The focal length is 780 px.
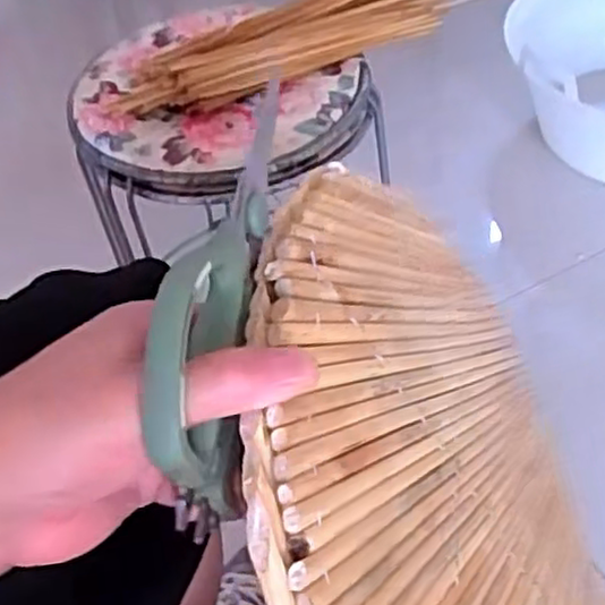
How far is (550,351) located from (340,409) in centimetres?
68.9

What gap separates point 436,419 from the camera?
1.283ft

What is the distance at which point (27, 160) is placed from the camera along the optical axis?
6.945ft

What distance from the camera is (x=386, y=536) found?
283mm

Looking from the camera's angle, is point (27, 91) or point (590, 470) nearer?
point (590, 470)

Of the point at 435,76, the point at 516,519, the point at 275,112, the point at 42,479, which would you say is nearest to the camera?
the point at 42,479

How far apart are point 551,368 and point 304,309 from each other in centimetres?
67.5

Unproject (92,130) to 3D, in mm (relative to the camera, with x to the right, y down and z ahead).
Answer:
(-190, -153, 768)

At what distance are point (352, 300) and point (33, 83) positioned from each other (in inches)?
76.93

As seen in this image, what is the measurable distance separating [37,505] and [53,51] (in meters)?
2.038

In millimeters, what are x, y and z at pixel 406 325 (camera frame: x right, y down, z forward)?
(54, 12, 401)

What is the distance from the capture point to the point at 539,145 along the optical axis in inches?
49.72

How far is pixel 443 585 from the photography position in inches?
12.30

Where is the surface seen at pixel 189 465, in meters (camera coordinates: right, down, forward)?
(-0.035, 0.051, 0.241)

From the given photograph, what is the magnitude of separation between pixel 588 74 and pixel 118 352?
4.257ft

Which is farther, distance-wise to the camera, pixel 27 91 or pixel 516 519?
pixel 27 91

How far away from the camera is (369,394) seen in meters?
0.326

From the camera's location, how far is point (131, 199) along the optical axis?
755 mm

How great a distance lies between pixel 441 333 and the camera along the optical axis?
0.457 m

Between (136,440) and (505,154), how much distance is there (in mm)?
1165

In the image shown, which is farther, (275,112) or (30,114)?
(30,114)

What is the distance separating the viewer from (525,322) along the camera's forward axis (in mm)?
961

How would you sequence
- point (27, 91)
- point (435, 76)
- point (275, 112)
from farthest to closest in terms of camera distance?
point (27, 91), point (435, 76), point (275, 112)
